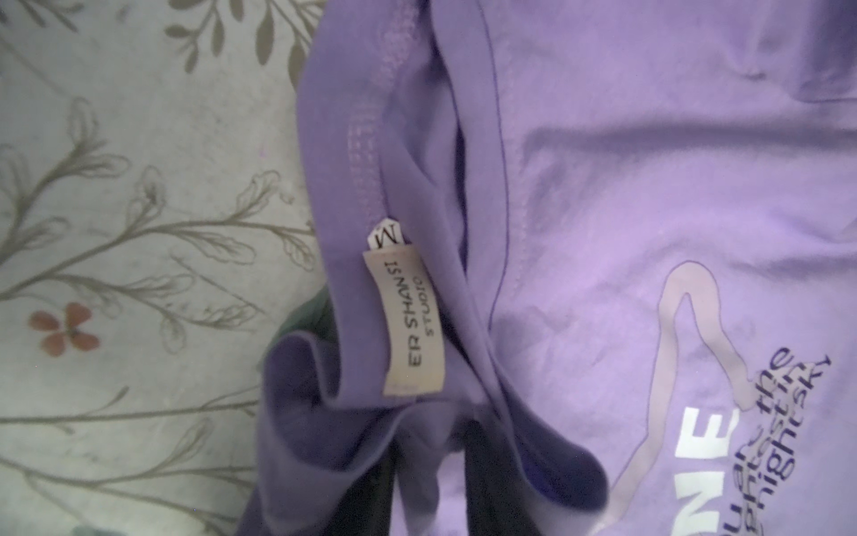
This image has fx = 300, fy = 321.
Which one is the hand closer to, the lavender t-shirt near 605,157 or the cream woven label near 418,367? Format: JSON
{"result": "cream woven label"}
